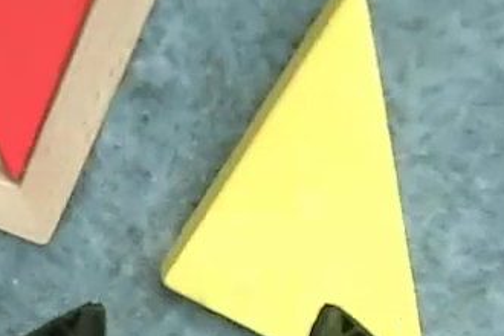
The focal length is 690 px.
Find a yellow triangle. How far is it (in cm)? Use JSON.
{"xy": [294, 232], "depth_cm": 13.7}
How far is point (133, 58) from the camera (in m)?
0.134
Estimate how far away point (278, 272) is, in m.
0.140
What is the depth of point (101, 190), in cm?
14.2
